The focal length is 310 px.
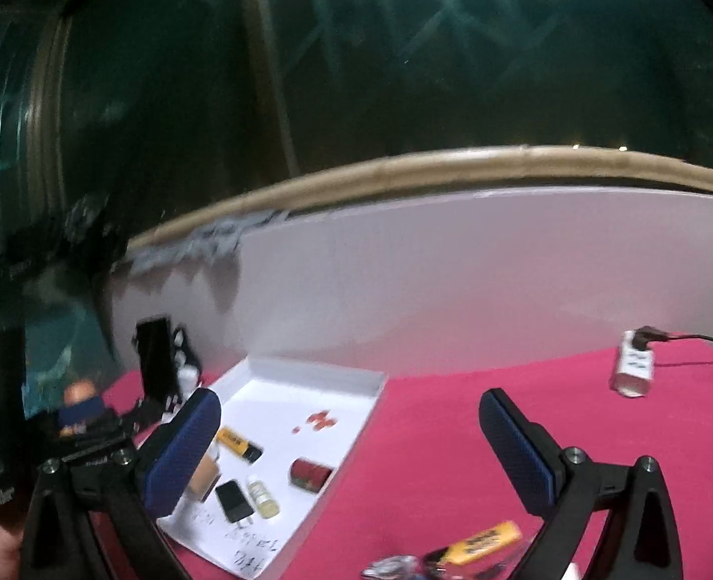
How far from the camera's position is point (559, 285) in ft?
1.18

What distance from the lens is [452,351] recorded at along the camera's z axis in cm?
41.7

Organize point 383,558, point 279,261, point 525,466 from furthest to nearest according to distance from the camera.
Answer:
point 279,261
point 383,558
point 525,466

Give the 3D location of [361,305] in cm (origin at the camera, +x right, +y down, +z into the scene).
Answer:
(0.7, 2.1, 42.4)

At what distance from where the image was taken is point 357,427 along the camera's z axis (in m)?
0.35

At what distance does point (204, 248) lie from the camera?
17.19 inches

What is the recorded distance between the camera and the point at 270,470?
29.8 cm

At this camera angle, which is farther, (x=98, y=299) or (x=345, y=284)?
(x=98, y=299)

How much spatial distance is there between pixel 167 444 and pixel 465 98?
2.069 feet

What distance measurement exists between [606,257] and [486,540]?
389 millimetres

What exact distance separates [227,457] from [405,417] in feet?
0.77

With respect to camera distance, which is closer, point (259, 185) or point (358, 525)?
point (358, 525)

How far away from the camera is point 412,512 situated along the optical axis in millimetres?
228

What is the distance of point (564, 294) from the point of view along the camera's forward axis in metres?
0.36

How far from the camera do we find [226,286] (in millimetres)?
458

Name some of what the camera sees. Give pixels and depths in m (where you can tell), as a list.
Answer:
- tray (318, 374): 0.440 m
- cable (652, 335)
- red tin (310, 472): 0.265 m

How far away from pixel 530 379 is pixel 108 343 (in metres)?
0.85

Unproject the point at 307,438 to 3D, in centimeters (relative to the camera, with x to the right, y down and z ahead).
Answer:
(-6.0, 18.3, 34.8)
